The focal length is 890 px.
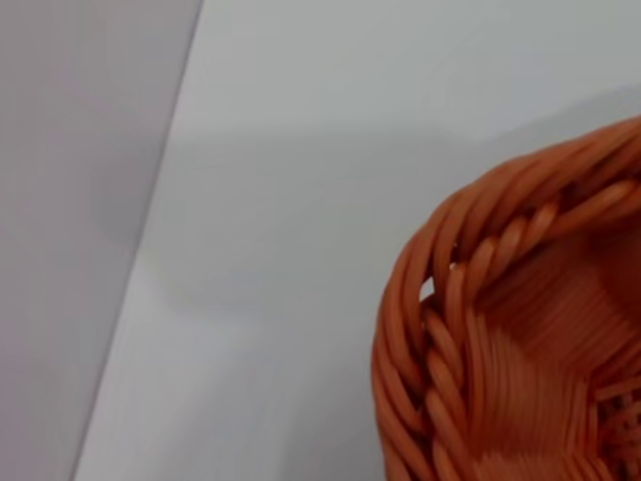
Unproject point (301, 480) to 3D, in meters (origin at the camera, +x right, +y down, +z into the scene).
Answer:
(-0.005, 0.066, 0.246)

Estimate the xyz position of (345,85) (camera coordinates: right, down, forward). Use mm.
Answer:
(7, -46, 263)

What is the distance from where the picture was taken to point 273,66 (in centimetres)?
27.2

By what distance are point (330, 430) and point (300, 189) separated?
0.07 metres

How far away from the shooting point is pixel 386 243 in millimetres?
248

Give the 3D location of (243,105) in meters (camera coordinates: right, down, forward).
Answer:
(-0.024, -0.041, 0.273)

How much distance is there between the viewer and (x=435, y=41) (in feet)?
0.83

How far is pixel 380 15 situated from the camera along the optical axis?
0.26 meters

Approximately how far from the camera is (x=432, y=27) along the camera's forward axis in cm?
25.5

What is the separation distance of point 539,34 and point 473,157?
3.7cm

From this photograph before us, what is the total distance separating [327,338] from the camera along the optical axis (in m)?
0.25

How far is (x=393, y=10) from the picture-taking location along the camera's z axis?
261 millimetres

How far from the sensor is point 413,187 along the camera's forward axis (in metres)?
0.25

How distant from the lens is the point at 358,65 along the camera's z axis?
26.2 centimetres

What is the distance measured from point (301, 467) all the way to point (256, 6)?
5.45 inches
